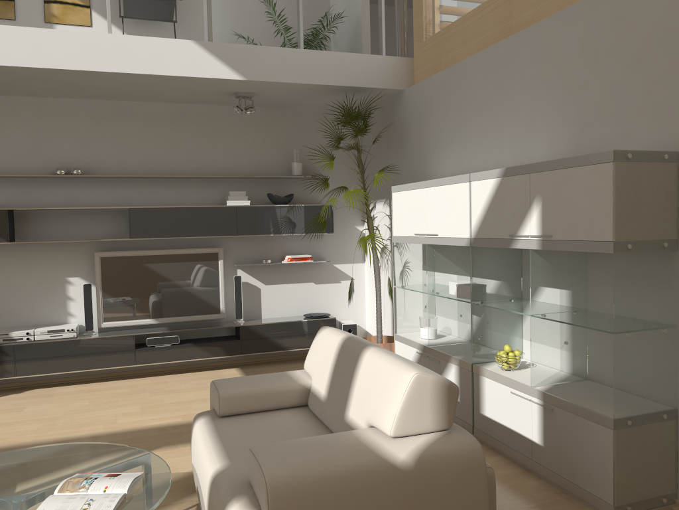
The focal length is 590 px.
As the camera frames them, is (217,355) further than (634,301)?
Yes

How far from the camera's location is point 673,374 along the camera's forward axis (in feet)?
9.42

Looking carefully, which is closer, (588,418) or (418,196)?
(588,418)

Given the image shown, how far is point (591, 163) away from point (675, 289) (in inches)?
29.1

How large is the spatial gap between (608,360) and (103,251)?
4.56 meters

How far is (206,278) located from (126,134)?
1611mm

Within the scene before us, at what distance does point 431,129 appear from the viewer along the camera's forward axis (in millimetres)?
5101

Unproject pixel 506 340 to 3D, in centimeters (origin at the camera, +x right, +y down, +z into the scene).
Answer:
(113, 58, 398)

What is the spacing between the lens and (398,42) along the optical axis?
5745 mm

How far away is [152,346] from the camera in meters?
5.68

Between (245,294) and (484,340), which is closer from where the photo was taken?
(484,340)

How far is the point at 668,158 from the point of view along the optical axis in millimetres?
2805

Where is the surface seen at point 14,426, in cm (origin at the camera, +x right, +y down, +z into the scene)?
(-243, 128, 439)

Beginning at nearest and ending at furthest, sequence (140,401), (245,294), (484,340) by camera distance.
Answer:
(484,340) < (140,401) < (245,294)

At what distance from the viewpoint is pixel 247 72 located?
198 inches

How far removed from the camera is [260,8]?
7.25 m

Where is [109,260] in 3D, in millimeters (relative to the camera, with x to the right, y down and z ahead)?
(-2222, 54, 5670)

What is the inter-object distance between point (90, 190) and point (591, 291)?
455cm

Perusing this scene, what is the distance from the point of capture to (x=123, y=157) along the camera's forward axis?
18.9 feet

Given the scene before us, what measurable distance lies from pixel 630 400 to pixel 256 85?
393cm

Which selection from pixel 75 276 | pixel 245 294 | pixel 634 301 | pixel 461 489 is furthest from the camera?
pixel 245 294

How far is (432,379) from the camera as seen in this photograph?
7.91ft

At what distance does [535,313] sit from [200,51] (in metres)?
3.43
